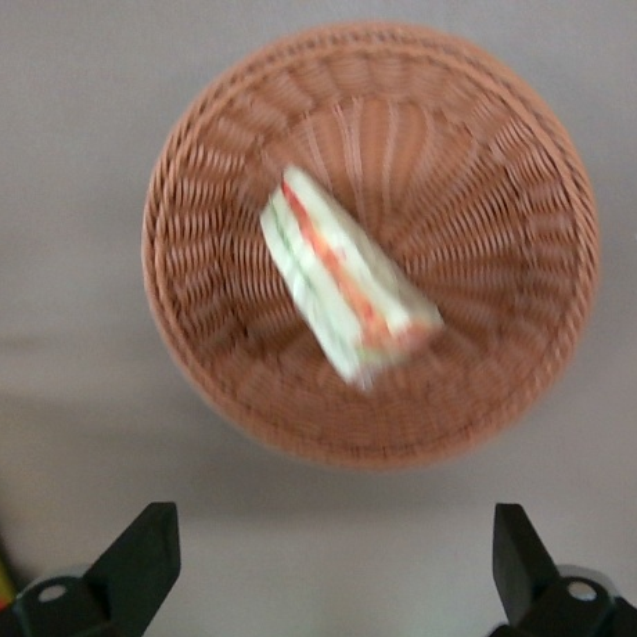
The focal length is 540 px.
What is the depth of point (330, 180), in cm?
36.7
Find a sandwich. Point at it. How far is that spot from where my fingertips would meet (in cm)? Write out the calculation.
Where the fingertips would meet: at (340, 511), depth ~ 16.3 cm
Sandwich: at (346, 294), depth ~ 29.7 cm
Forward = object depth - fingertip depth = 29.7 - 16.3 = 13.4 cm
Right of the fingertips ~ -0.6 cm
Down from the fingertips ~ -7.7 cm
Straight-line distance = sqrt(forward**2 + right**2 + down**2) = sqrt(13.4**2 + (-0.6)**2 + (-7.7)**2) = 15.5 cm
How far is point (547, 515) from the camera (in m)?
0.49
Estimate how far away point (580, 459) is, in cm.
47.0
